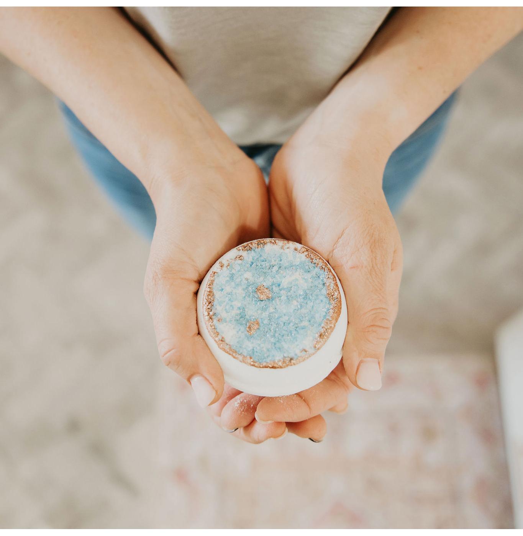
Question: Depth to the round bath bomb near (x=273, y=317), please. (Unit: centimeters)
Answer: 34.1 centimeters

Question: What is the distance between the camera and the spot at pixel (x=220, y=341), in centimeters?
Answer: 33.8 centimeters

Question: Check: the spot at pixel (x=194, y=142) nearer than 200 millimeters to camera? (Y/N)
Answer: N

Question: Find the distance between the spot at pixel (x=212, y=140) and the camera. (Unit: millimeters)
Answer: 382 millimeters

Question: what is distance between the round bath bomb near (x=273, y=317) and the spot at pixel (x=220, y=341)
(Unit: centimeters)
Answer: 2.6 centimeters

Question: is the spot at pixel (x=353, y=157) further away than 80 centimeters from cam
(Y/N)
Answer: N

